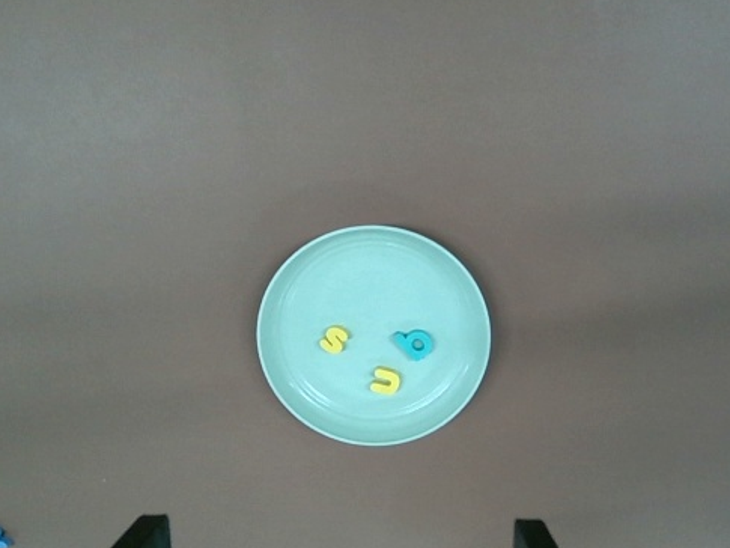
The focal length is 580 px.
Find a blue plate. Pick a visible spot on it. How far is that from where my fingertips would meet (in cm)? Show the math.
Where the fingertips would meet: pixel (347, 532), depth ~ 16.4 cm
Blue plate: pixel (377, 280), depth ~ 50.2 cm
Ahead = object depth - fingertip depth = 50.2 - 16.4 = 33.8 cm
Right of the fingertips ~ 0.3 cm
Down from the fingertips ~ -9.3 cm
Straight-line distance = sqrt(ahead**2 + right**2 + down**2) = sqrt(33.8**2 + 0.3**2 + (-9.3)**2) = 35.1 cm
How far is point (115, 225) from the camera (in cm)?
49.7
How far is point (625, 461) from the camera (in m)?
0.550
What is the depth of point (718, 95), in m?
0.450
